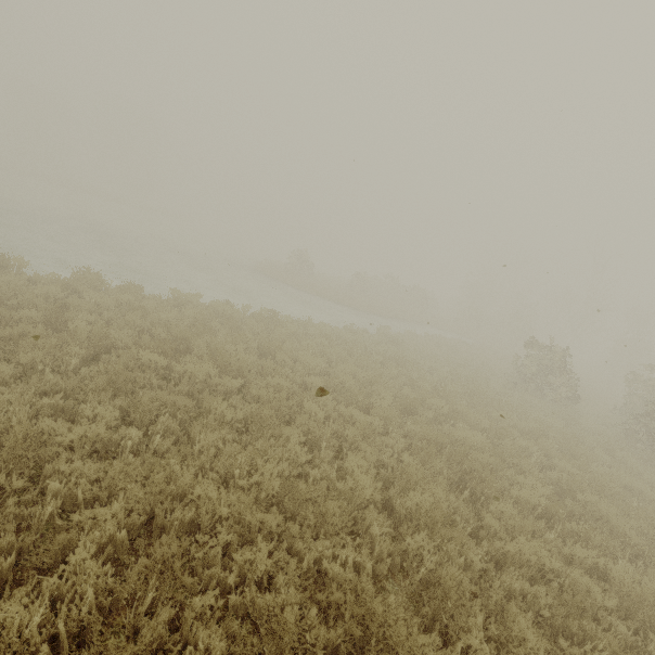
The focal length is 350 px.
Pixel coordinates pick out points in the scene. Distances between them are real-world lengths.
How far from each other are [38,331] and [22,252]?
994 centimetres

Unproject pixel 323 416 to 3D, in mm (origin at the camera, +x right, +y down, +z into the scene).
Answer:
(-75, 1825, 7132)

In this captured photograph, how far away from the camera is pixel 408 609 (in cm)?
418

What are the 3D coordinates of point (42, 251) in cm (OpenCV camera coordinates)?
(-1193, -321, 1441)

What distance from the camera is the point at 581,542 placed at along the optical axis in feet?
19.7

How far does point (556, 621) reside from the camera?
456 cm

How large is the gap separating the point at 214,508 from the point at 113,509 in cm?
109

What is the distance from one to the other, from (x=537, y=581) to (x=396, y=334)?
49.3 ft

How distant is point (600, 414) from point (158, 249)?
1065 inches

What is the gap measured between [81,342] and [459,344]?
21.4m

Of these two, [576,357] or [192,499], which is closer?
[192,499]

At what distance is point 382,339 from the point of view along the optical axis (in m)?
16.9

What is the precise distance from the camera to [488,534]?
589 centimetres

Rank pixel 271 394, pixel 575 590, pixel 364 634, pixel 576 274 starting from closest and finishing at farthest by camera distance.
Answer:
pixel 364 634
pixel 575 590
pixel 271 394
pixel 576 274

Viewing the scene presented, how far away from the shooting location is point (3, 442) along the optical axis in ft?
13.0

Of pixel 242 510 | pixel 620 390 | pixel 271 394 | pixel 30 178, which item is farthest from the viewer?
pixel 30 178

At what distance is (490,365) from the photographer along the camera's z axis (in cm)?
1959

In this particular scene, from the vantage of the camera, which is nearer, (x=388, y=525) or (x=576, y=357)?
(x=388, y=525)

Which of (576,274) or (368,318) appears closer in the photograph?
(368,318)

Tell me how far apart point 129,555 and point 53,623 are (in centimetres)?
94

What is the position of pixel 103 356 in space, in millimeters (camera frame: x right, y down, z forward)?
(-4646, 594, 7191)

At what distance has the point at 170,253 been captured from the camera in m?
24.2
